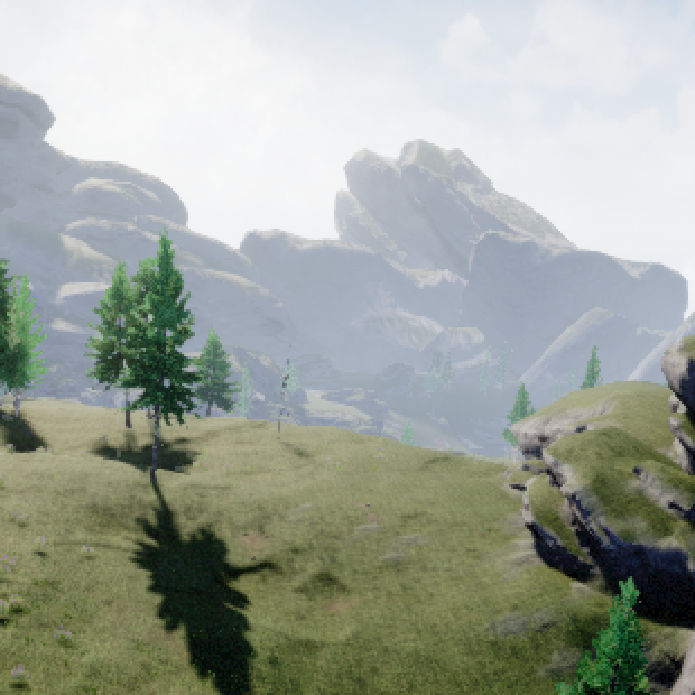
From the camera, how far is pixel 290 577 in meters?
39.2

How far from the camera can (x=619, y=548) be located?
34.7m

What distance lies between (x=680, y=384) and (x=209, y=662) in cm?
2823

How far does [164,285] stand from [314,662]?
2324cm

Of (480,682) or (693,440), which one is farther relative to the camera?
(693,440)

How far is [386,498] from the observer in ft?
159

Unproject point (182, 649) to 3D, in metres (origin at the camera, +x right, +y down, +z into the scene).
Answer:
(-6.87, 13.12, 31.19)

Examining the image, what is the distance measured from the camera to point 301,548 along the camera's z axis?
41.7 m

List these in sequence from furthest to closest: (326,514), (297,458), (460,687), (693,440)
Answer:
(297,458) → (326,514) → (693,440) → (460,687)

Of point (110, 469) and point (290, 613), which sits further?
point (110, 469)

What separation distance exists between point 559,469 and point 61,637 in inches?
1060

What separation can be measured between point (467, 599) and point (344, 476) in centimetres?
1838

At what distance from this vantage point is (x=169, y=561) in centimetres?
3859

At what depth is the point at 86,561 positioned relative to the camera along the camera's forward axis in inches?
1445

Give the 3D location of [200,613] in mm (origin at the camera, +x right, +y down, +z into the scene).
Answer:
(-6641, 12613, 34022)

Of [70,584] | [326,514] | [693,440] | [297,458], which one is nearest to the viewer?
[70,584]

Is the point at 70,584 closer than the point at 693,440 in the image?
Yes

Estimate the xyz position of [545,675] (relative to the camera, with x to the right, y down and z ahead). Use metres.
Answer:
(9.11, 15.24, 30.43)

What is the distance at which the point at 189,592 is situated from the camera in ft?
117

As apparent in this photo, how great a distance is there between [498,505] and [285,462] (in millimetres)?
17453

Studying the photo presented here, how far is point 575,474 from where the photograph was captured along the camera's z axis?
40182mm

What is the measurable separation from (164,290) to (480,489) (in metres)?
24.6

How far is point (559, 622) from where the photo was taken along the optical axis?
108ft
